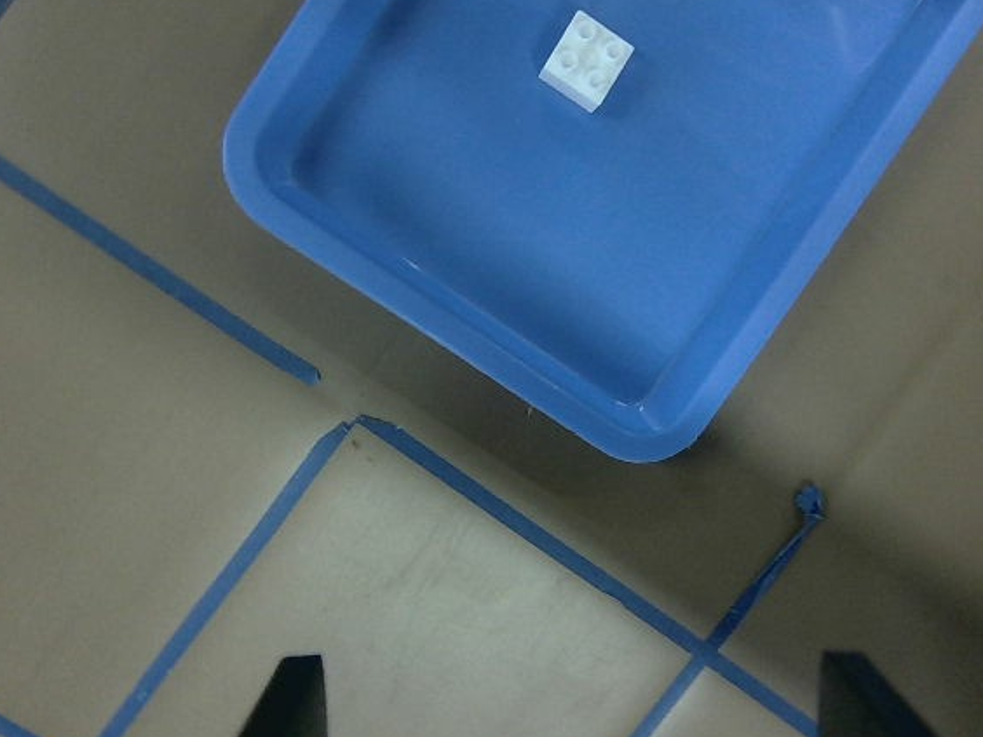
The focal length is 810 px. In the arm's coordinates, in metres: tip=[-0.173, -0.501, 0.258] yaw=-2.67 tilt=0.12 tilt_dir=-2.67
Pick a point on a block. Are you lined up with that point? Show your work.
Block: at (584, 65)
Where the gripper would land: (479, 427)
Offset right in the picture ≈ 0.052 m
Offset up in the picture ≈ 0.175 m
Picture right, in the arm's axes = (cos(yaw), sin(yaw)) = (cos(-2.67), sin(-2.67)) = (-0.891, -0.454)
Picture up, in the arm's axes = (-sin(yaw), cos(yaw)) = (0.454, -0.891)
Move = offset right × picture right + offset up × picture up = 0.052 × (-0.891, -0.454) + 0.175 × (0.454, -0.891) = (0.033, -0.180) m
Target = tip + move = (-0.173, -0.501) + (0.033, -0.180) = (-0.140, -0.681) m
Distance to move = √(0.033² + (-0.180)²) = 0.183 m
Lined up (within 0.02 m)? 0.183 ≥ 0.02, so no
